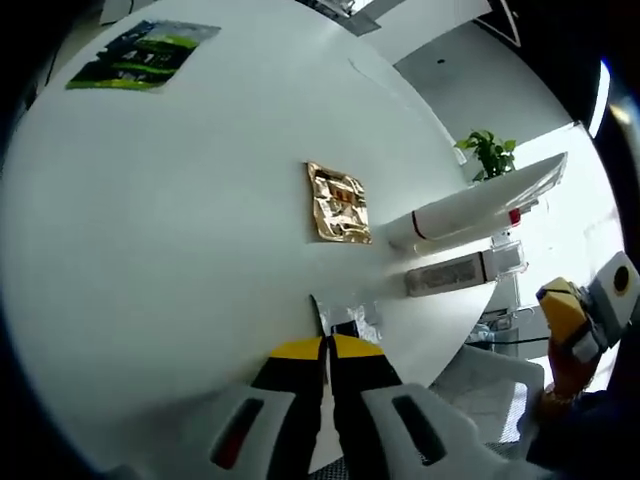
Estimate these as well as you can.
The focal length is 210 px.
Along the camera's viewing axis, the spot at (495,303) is 172.3cm out.
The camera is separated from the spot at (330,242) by 15.1cm.
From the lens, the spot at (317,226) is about 14.5cm away.
